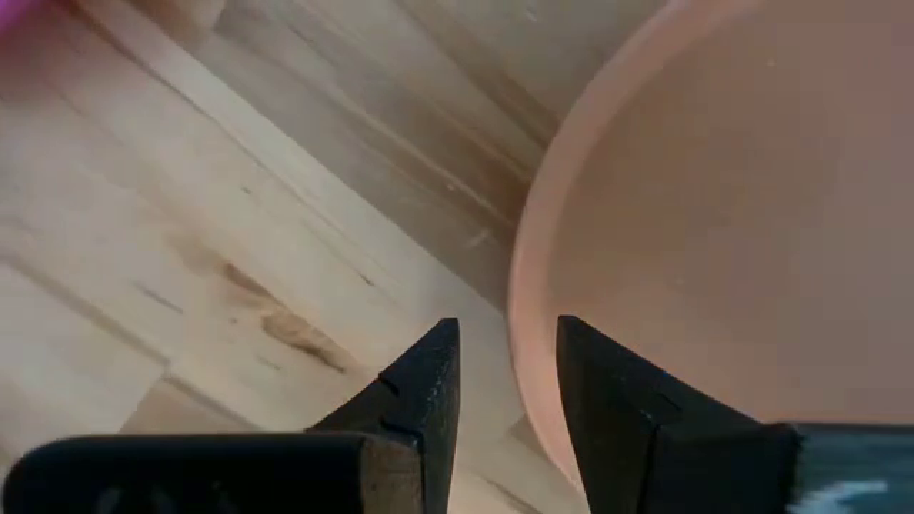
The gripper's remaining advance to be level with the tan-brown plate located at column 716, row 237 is 31 mm.
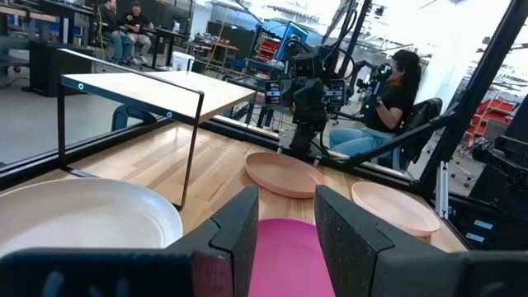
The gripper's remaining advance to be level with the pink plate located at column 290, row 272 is 167 mm.
